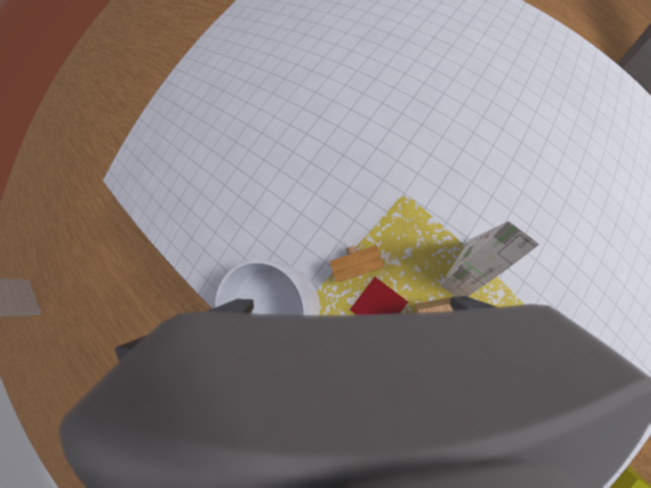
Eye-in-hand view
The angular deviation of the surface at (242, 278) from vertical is 3°.
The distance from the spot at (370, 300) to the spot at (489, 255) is 188 mm.
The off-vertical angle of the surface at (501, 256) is 26°.
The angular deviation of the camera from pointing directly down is 15°.
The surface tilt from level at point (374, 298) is 0°.
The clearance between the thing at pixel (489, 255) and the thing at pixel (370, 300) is 51 mm.
